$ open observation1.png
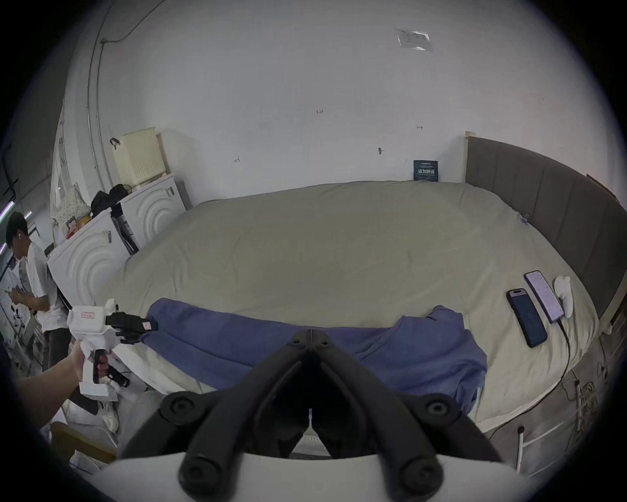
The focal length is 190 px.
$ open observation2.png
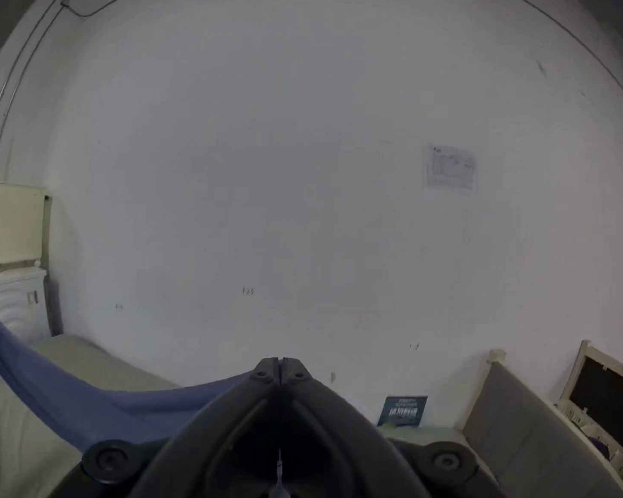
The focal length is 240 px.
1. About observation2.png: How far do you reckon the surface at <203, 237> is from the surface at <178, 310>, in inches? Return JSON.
{"value_in": 12}
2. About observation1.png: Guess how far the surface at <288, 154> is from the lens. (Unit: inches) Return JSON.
{"value_in": 43}
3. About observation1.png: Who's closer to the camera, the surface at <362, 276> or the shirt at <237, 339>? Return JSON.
{"value": "shirt at <237, 339>"}
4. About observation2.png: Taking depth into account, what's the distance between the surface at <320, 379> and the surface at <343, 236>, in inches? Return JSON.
{"value_in": 20}
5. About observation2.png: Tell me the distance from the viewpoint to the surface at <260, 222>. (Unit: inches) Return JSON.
{"value_in": 31}
